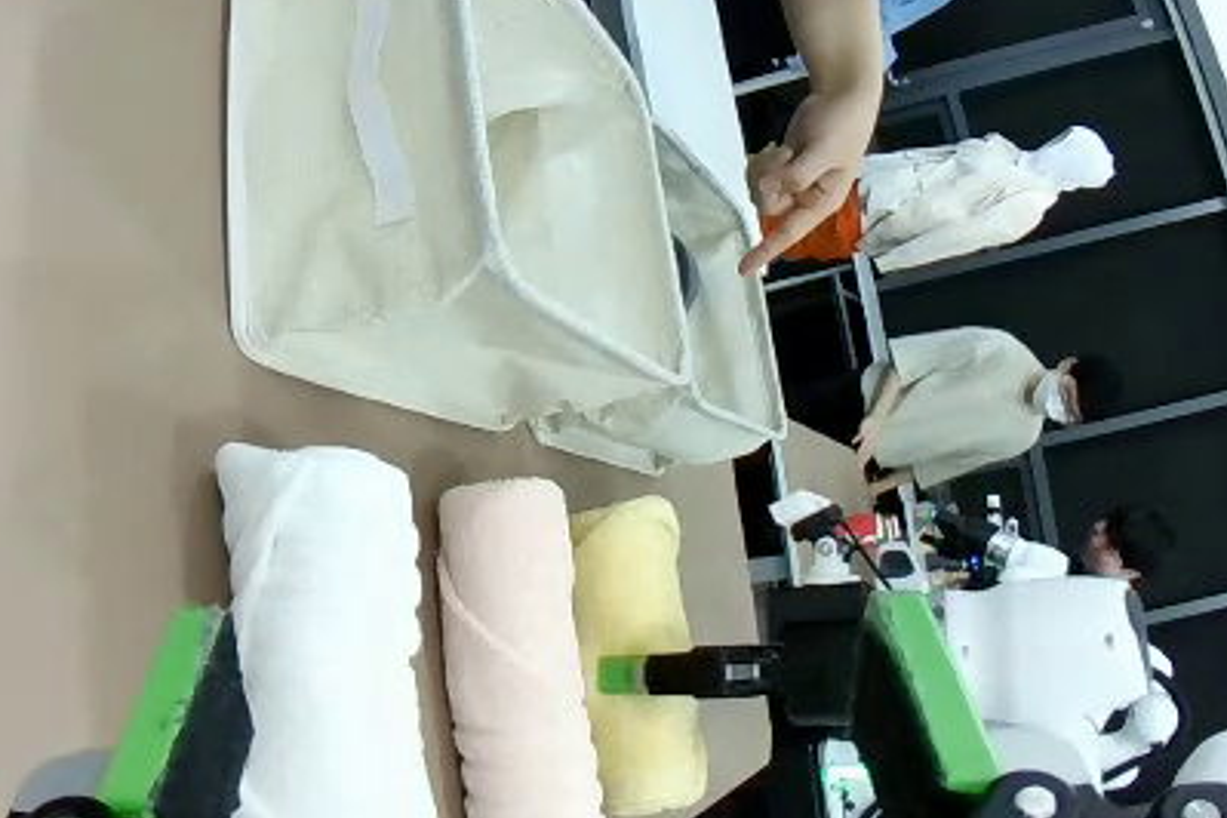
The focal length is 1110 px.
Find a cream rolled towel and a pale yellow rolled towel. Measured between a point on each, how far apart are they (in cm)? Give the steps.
Cream rolled towel: at (515, 675), depth ~ 55.3 cm
Pale yellow rolled towel: at (638, 595), depth ~ 70.9 cm
Difference in the image plane ~ 7.8 cm
Depth difference = 70.9 - 55.3 = 15.6 cm
Total distance = sqrt(difference in the image plane**2 + depth difference**2) = sqrt(7.8**2 + 15.6**2) = 17.4 cm
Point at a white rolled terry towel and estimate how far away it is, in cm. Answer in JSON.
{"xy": [321, 718], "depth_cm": 38.5}
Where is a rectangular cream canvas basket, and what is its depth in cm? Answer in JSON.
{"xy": [444, 182], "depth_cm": 46.5}
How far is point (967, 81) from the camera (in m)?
4.160
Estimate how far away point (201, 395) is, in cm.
45.8
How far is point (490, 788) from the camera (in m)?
0.545
